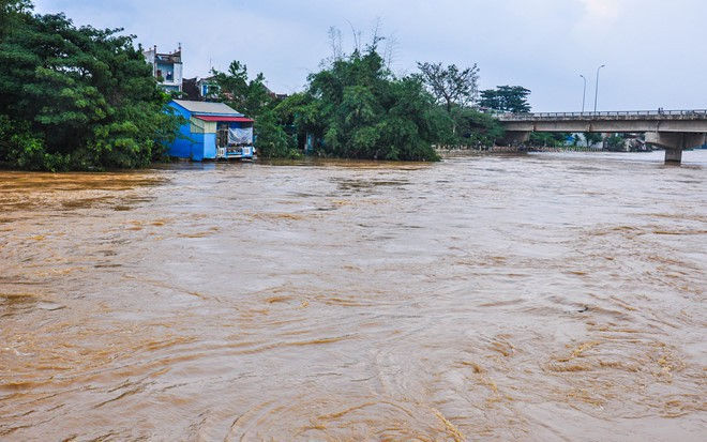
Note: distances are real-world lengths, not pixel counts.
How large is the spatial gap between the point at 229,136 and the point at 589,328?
26.2 meters

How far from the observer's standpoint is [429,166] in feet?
107

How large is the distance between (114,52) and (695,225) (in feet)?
61.2

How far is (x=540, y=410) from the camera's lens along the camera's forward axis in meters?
3.46

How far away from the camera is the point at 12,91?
18.7 m

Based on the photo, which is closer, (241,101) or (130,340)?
(130,340)

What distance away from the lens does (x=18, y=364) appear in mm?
3844

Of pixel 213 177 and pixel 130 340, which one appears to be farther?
pixel 213 177

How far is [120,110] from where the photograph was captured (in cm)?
2016

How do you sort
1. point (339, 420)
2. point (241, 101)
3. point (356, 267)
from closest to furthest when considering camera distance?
point (339, 420), point (356, 267), point (241, 101)

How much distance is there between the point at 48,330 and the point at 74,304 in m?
0.69

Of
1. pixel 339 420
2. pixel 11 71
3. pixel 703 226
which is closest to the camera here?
pixel 339 420

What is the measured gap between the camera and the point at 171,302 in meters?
5.38

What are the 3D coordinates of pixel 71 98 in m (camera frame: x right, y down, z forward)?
(-8.79, -3.80, 18.42)

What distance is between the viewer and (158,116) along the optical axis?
869 inches

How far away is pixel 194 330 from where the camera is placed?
4.66 m

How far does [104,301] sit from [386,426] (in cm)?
321

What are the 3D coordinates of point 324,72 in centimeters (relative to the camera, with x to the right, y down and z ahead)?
(-189, -954, 3791)

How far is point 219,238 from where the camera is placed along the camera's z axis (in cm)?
883

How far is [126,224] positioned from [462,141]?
192 ft

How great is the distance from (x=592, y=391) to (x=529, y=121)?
61.5m

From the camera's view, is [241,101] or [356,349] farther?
[241,101]

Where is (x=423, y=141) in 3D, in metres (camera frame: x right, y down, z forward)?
(4.38, -4.95, 36.91)
